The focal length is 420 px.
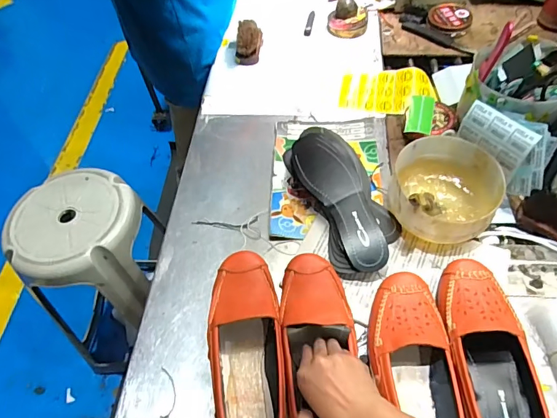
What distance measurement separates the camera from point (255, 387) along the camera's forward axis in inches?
19.47

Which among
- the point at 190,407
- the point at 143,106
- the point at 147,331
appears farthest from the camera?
the point at 143,106

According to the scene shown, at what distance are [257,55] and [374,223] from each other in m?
0.473

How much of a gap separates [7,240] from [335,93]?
75.1 cm

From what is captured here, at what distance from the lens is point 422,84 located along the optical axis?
78.6cm

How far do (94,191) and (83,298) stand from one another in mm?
504

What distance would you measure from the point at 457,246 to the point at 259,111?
16.71 inches

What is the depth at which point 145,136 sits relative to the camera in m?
1.891

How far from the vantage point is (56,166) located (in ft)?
5.968

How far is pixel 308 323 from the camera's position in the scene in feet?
1.646

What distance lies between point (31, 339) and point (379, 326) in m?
1.274

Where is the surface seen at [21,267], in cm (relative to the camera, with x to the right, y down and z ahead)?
(-52.5, 12.0, 86.3)

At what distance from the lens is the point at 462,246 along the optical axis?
0.603m

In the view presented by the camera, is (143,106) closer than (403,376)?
No

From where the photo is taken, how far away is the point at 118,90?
203.9 cm

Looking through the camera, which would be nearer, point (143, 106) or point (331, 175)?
point (331, 175)

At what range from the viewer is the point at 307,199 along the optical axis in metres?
0.672

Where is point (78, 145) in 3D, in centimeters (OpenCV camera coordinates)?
(-89.8, -28.3, 189.4)

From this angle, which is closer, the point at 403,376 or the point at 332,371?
the point at 332,371

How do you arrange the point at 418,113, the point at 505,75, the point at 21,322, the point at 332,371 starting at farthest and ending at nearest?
the point at 21,322 → the point at 418,113 → the point at 505,75 → the point at 332,371

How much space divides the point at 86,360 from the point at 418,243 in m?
1.045

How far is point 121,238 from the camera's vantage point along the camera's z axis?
90.1 cm

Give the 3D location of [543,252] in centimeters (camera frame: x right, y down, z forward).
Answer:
(37.4, 6.1, 59.5)
